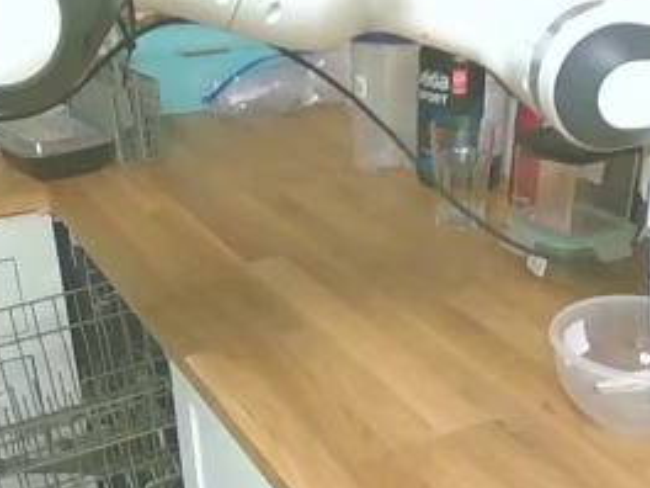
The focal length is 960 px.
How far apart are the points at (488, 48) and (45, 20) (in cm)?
35.8
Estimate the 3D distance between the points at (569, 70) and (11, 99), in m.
0.35
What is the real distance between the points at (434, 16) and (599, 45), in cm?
13.3
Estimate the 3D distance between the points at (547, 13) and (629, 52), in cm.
9.0
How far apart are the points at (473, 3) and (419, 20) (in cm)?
4.4
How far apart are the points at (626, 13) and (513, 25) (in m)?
0.11
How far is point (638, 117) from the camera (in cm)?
63.2
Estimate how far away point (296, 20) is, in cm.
56.1
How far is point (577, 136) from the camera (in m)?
0.65
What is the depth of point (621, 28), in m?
0.61
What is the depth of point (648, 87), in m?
0.62
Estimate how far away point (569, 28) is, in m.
0.64
